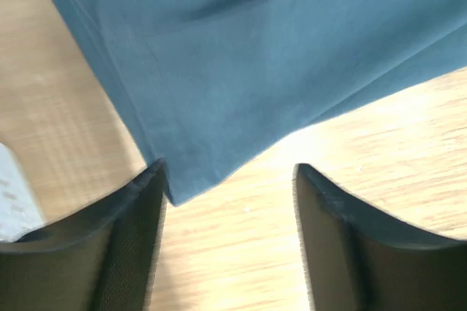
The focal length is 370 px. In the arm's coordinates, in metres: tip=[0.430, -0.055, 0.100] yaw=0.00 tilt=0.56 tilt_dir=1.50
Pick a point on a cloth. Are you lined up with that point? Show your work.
Cloth: at (233, 22)
Going straight down, the gripper lands at: (228, 110)
Error right in the image: about 0.003 m
Error up in the image: about 0.053 m
Image right, in the arm's axes = (cos(yaw), sin(yaw)) = (cos(0.00), sin(0.00)) = (1.000, 0.000)
Image up, in the arm's axes = (-sin(yaw), cos(yaw)) = (0.000, 1.000)
Move = error right * image right + error up * image up = 0.003 * (1.000, 0.000) + 0.053 * (0.000, 1.000) = (0.003, 0.053) m
Target = tip + move = (0.430, -0.055) + (0.003, 0.053) = (0.433, -0.002) m
Distance to move = sqrt(0.003^2 + 0.053^2) = 0.053 m
Lined up (within 0.02 m)? 0.053 >= 0.02, so no
